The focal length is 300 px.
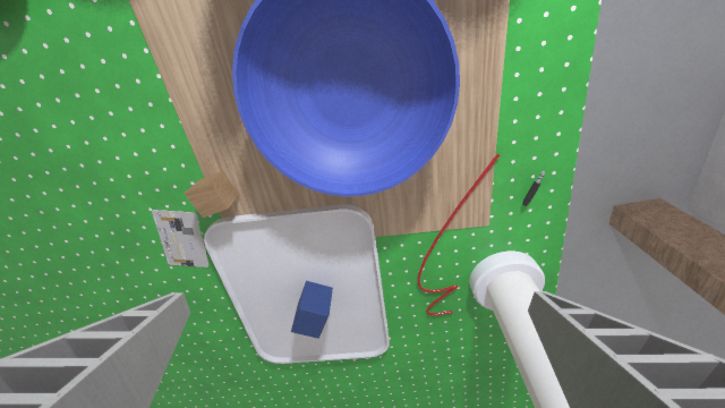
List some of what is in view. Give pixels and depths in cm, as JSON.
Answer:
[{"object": "bowl", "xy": [346, 90], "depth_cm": 28.6}, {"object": "plug", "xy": [532, 189], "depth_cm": 33.4}, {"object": "block", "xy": [212, 194], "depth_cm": 31.2}, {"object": "tray", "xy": [292, 257], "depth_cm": 39.0}, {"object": "card", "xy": [181, 238], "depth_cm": 38.1}]

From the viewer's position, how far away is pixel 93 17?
0.26 m

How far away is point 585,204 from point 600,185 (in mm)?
99

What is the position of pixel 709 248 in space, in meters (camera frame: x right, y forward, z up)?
(1.176, 1.019, -0.152)

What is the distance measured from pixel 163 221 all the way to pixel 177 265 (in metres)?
0.07

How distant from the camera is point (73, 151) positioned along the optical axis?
32.6 cm

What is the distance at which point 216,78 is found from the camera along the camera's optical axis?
0.940ft

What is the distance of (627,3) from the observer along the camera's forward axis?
0.95m

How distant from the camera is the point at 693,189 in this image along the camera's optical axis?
1.27m

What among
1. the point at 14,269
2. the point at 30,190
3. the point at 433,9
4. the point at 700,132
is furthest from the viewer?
the point at 700,132

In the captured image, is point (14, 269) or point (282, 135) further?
point (14, 269)

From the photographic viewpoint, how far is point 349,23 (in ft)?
0.84

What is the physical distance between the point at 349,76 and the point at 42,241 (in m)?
0.45

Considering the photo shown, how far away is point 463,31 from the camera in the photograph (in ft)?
0.87

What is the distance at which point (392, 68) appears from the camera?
10.85 inches

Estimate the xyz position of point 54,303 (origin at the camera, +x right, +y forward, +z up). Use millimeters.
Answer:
(-453, 443, -146)

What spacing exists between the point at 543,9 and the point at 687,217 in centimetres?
144.4

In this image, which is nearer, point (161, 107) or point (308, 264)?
point (161, 107)
